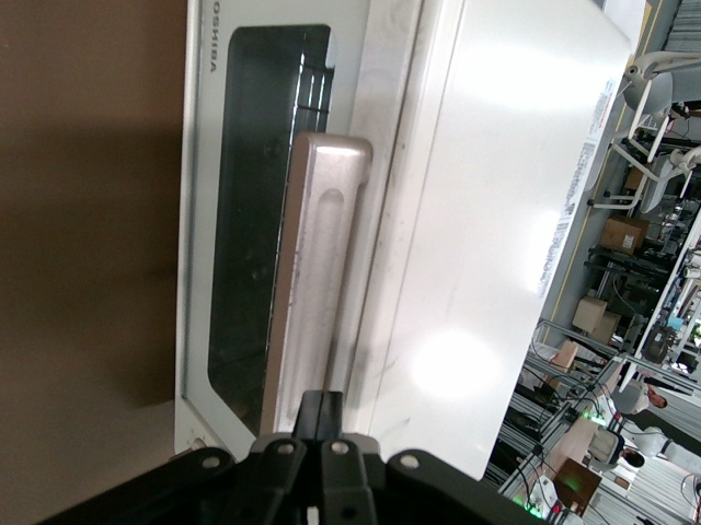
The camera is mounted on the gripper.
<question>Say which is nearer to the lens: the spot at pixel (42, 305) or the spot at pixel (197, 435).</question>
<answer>The spot at pixel (42, 305).</answer>
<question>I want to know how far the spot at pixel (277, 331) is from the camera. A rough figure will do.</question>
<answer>Around 16 cm.</answer>
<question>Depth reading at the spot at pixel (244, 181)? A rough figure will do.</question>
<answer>Around 23 cm.</answer>
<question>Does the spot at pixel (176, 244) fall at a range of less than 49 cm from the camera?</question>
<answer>Yep.</answer>
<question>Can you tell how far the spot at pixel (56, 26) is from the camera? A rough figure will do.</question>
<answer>Around 23 cm.</answer>
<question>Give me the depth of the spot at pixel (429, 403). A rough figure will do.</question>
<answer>Around 23 cm.</answer>
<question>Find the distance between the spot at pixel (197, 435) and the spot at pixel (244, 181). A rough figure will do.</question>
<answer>Around 20 cm.</answer>
